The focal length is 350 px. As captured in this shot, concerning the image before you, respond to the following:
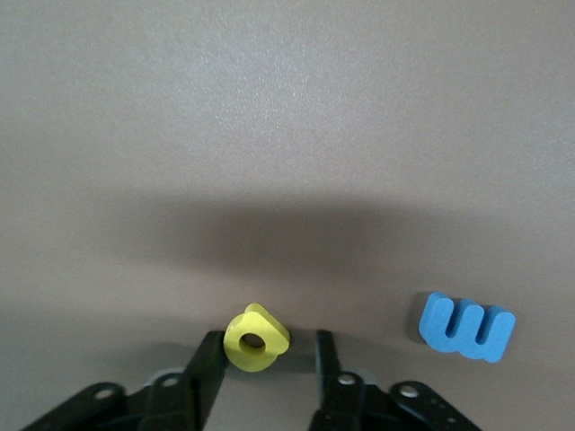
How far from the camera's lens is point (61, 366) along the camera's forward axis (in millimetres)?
156

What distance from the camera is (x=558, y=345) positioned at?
156mm

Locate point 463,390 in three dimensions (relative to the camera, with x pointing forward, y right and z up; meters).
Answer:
(0.160, 0.080, -0.079)

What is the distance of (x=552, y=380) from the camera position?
0.521ft

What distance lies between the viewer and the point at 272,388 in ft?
0.52

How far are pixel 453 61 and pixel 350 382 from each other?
0.411ft

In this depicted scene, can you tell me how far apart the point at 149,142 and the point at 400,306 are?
0.13 meters

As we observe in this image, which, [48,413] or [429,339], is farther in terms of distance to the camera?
[429,339]

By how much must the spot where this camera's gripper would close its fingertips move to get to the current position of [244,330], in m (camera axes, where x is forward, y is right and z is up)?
(-0.019, -0.009, 0.015)

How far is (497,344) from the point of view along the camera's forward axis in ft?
0.48

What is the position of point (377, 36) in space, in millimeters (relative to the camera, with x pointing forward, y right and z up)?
(133, 34, 71)

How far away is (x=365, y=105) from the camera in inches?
5.42

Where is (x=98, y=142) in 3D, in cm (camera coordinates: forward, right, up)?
(13.9, -7.7, 3.1)

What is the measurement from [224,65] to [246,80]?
0.033 feet

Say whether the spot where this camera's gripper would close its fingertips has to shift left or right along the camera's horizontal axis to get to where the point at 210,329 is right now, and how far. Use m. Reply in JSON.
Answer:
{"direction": "left", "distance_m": 0.025}

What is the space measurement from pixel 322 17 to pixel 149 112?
7.7 centimetres

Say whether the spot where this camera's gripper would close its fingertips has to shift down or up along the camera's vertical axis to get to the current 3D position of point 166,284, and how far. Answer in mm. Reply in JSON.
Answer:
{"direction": "up", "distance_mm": 34}

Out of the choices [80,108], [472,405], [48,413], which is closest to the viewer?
[48,413]

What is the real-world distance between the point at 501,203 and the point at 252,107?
11.0cm

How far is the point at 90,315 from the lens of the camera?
152 millimetres

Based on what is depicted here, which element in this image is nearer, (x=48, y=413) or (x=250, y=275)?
(x=48, y=413)

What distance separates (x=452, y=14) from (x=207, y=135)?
0.346 ft

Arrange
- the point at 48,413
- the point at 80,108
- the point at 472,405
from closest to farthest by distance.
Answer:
the point at 48,413 < the point at 80,108 < the point at 472,405

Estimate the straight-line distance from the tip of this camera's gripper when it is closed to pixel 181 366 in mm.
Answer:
40

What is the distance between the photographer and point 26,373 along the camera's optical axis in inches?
6.17

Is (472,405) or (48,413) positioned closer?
(48,413)

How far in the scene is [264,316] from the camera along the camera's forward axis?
146 millimetres
